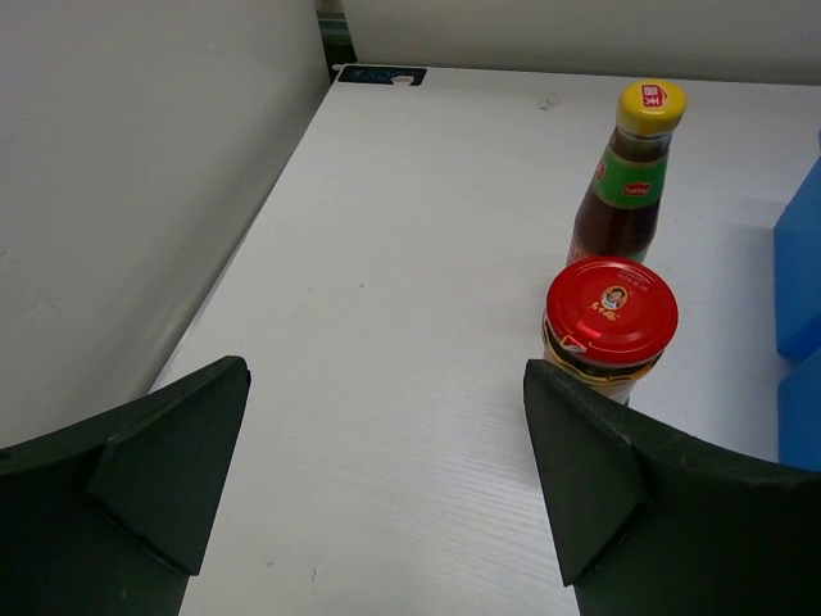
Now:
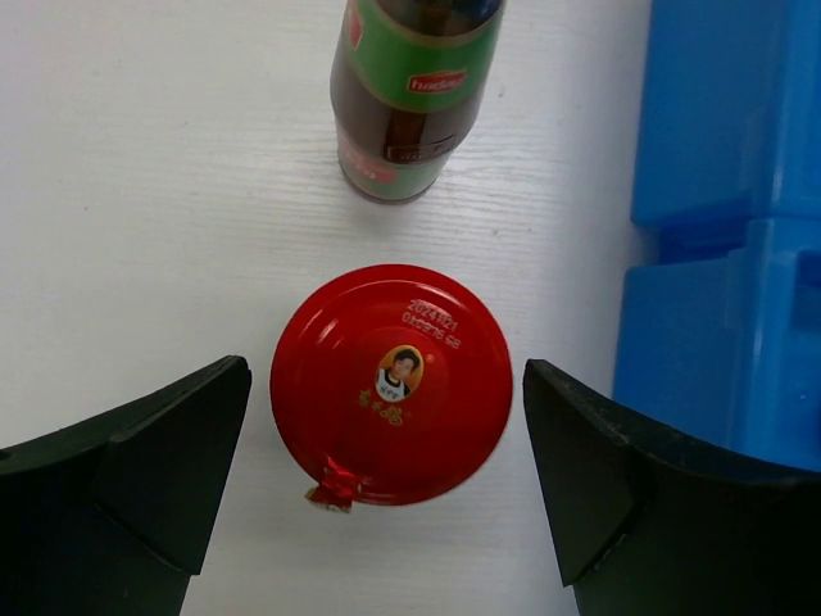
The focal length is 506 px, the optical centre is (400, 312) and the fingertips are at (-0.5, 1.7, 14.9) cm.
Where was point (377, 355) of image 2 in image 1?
[602, 288]
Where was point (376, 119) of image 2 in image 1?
[604, 224]
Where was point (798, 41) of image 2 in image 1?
out of view
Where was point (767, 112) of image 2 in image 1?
out of view
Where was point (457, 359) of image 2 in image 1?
[645, 295]
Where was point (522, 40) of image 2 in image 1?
[682, 243]
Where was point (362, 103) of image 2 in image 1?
[597, 216]
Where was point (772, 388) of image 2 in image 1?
out of view
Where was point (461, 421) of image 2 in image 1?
[647, 323]
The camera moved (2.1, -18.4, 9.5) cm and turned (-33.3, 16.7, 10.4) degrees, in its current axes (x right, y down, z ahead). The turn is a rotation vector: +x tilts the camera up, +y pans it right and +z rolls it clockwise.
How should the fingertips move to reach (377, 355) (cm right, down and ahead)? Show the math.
Same point in image 1: (602, 288)
Lens distortion: small
With the camera's turn undone = (602, 288) rotated by (33.3, -16.7, -10.4) degrees = (431, -72)
Disparity in y = -72 - 355 = -427 px
Pixels from centre = -72 - 312 = -384 px
Depth = (focal length * move down - pixels from centre * move ahead) / disparity = (506 * (-18.4) - (-384) * 9.5) / (-427) = (-9310.4 - (-3648)) / (-427) = -5662.4 / (-427) = 13.3 cm
Right of the camera = (x - centre x) * depth / focal length = (377 - 400) * 13.3 / 506 = -0.6 cm
Down from the camera = (y - centre y) * depth / focal length = (355 - 312) * 13.3 / 506 = 1.1 cm
Offset = (right, down, depth) - fingertips = (-0.6, 1.1, 13.3) - (-0.5, 1.7, 14.9) = (-0.1, -0.6, -1.6) cm
Would the fingertips close on that exact spot? maybe
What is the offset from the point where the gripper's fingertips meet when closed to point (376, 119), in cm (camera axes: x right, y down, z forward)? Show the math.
Same point in image 1: (604, 224)
Lens distortion: small
With the camera's turn undone = (604, 224) rotated by (33.3, -16.7, -10.4) degrees = (429, -174)
Disparity in y = -174 - 119 = -293 px
Pixels from centre = -174 - 312 = -486 px
Depth = (focal length * move down - pixels from centre * move ahead) / disparity = (506 * (-18.4) - (-486) * 9.5) / (-293) = (-9310.4 - (-4617)) / (-293) = -4693.4 / (-293) = 16.0 cm
Right of the camera = (x - centre x) * depth / focal length = (376 - 400) * 16.0 / 506 = -0.8 cm
Down from the camera = (y - centre y) * depth / focal length = (119 - 312) * 16.0 / 506 = -6.1 cm
Offset = (right, down, depth) - fingertips = (-0.8, -6.1, 16.0) - (-0.5, 1.7, 14.9) = (-0.3, -7.8, 1.1) cm
Would the fingertips close on that exact spot? no
